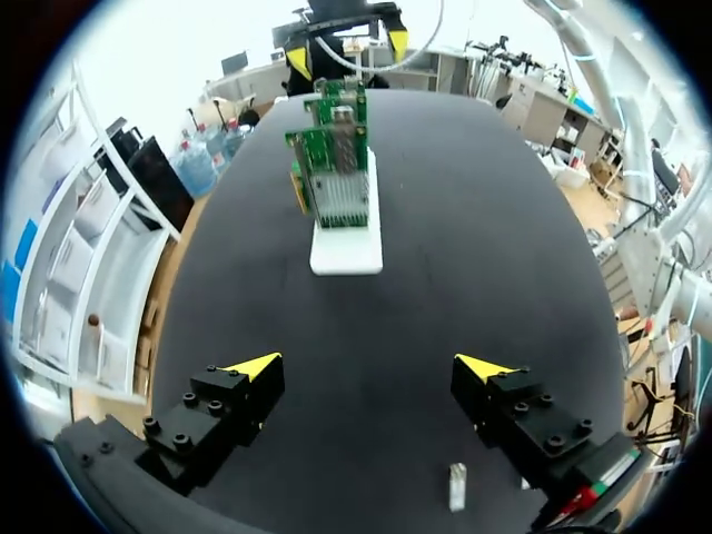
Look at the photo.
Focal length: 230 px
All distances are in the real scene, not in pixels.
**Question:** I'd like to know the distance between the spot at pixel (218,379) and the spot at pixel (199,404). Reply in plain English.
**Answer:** A straight line from the spot at pixel (218,379) to the spot at pixel (199,404) would be 0.5 inches long.

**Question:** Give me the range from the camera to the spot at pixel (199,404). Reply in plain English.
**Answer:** The depth of the spot at pixel (199,404) is 2.1 inches.

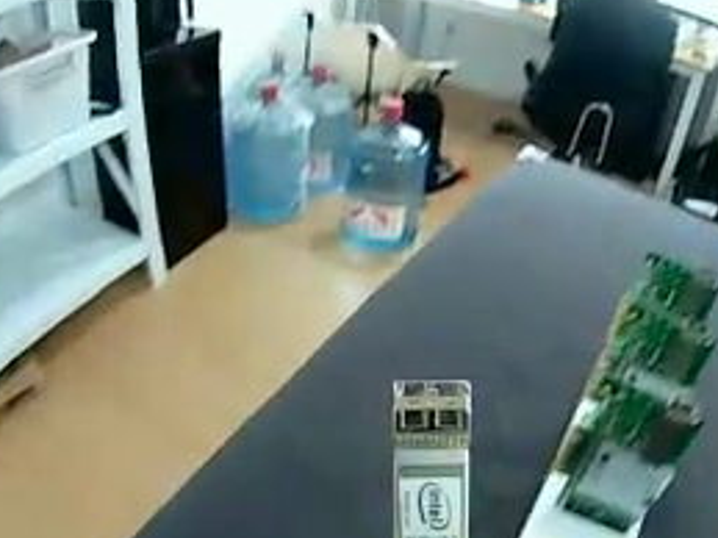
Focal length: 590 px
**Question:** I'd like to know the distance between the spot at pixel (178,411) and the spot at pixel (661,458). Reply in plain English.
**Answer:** A straight line from the spot at pixel (178,411) to the spot at pixel (661,458) would be 50.1 inches long.

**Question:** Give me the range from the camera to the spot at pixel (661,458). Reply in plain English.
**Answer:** The depth of the spot at pixel (661,458) is 11.2 inches.

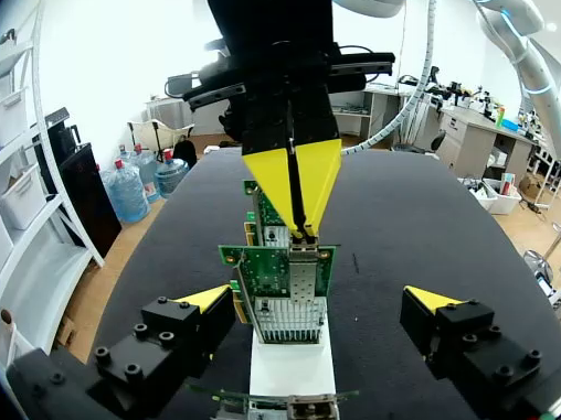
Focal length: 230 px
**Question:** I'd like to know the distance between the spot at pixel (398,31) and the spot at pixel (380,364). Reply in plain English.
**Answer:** A straight line from the spot at pixel (398,31) to the spot at pixel (380,364) would be 127.3 inches long.

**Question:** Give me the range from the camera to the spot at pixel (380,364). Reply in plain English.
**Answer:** The depth of the spot at pixel (380,364) is 7.2 inches.

